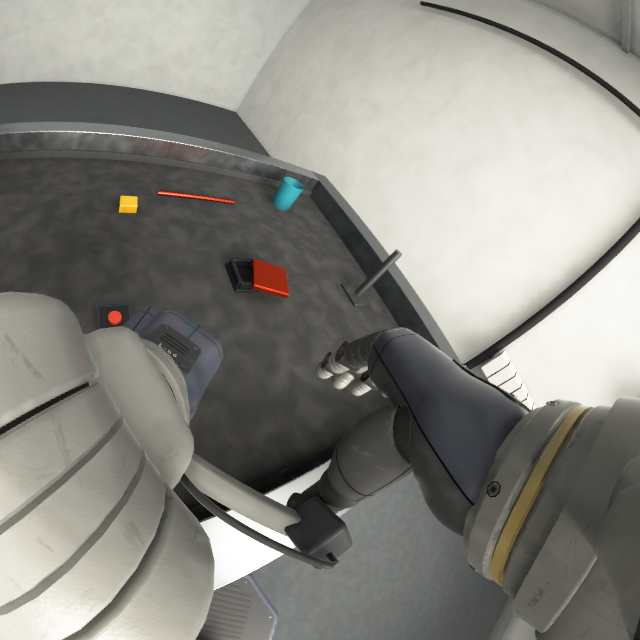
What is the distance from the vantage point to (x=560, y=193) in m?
1.261

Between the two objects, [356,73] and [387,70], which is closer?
[387,70]

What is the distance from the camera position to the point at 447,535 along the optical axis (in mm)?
1378

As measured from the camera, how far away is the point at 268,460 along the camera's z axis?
0.339 meters

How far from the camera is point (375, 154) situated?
2.314m

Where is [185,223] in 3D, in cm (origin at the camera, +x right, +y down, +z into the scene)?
(-28.0, -20.1, 51.1)

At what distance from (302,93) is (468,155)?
259.9 centimetres

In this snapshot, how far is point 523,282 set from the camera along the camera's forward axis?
156.5 cm

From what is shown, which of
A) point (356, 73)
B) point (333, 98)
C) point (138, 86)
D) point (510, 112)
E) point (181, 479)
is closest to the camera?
point (181, 479)

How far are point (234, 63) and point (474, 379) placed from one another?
5.855 m

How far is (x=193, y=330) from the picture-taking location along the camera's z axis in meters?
0.191

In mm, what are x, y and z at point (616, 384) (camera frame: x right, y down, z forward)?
(1980, 431, 1062)

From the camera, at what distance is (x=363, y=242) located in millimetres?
810

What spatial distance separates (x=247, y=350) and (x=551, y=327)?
77.31 inches

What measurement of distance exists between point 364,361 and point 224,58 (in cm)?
575.7

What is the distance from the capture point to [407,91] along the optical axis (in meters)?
1.939

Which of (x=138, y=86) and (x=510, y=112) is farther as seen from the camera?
(x=138, y=86)

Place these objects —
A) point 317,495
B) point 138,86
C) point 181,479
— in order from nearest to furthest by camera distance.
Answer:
point 181,479 → point 317,495 → point 138,86

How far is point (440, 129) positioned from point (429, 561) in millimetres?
3200

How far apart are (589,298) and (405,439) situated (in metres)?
2.081

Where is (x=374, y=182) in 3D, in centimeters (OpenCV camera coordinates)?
(51.2, -129.1, 236.7)

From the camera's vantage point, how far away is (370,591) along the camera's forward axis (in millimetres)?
924

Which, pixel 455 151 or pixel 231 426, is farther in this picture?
pixel 455 151
